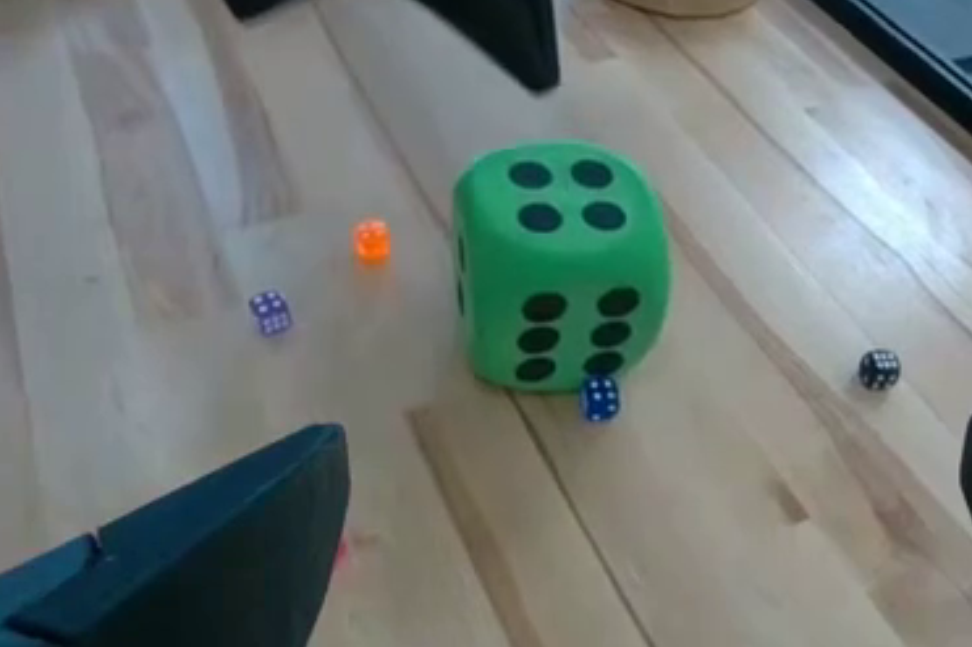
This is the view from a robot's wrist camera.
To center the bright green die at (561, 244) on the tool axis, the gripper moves 24 millimeters to the left and 28 millimeters down.
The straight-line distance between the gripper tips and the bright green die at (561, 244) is 213 millimeters.
